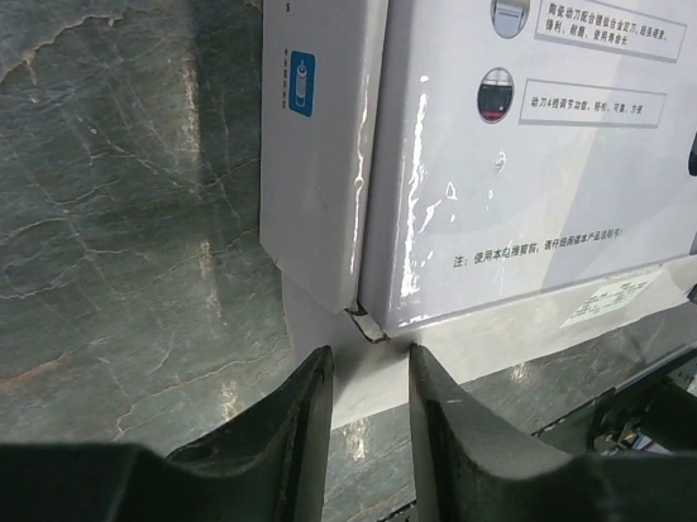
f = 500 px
Where does the box at <540, 110> sit laterally compared with the fingertips?
=> 4.8 cm right
How deep is the box at <540, 110> relative to the fingertips, in the gripper's pointing direction?
=> 4.5 cm
